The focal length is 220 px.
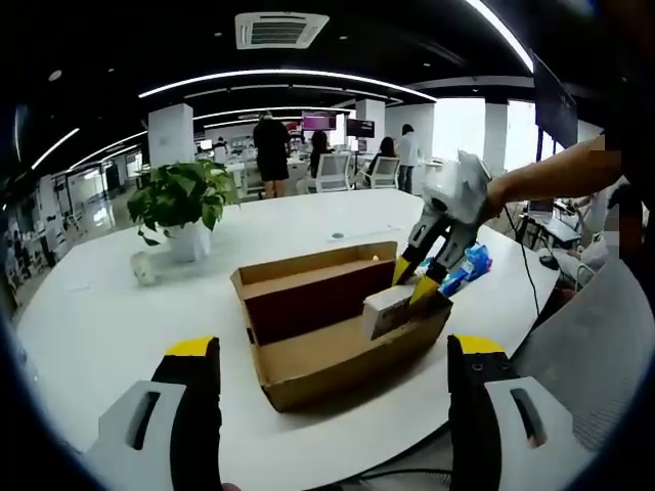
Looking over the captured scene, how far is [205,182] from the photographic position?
500 mm

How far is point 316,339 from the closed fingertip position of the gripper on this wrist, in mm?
248

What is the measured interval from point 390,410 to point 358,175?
11.809 ft

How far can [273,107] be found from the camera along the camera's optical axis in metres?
5.692

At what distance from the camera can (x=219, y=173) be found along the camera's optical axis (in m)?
0.584

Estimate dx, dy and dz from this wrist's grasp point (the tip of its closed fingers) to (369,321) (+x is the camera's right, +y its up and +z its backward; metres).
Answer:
(0.047, -0.050, -0.139)

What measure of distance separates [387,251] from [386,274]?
6.0 cm

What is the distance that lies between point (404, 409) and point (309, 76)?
585.8cm

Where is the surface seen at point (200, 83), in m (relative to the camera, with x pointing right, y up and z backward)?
(-2.952, 3.503, -3.023)

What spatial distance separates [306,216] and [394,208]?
427mm

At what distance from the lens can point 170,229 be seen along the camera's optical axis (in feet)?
1.507

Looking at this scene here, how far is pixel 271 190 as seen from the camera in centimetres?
285.3

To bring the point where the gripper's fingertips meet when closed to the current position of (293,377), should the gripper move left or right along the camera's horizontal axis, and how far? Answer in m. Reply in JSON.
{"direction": "left", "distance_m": 0.041}

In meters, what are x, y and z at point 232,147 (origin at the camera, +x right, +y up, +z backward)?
(-2.980, 2.791, -5.349)

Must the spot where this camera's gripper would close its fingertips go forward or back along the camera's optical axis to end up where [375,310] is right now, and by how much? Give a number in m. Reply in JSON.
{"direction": "forward", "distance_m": 0.126}

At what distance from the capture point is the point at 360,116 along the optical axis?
6.027 meters

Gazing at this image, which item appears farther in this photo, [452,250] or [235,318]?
[235,318]

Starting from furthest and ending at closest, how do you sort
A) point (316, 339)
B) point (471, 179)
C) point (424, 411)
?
point (316, 339) > point (424, 411) > point (471, 179)

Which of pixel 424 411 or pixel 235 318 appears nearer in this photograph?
pixel 424 411

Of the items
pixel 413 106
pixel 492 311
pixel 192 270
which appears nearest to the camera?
pixel 492 311

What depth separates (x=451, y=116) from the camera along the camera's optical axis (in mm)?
4383

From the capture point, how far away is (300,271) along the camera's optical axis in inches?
19.44

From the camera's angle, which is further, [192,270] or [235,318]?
[192,270]

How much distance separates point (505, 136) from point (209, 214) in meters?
5.560

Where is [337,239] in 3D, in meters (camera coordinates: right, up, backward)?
(0.006, 0.012, -0.698)

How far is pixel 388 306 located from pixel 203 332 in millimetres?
341

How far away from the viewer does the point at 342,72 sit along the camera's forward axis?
371.4 centimetres
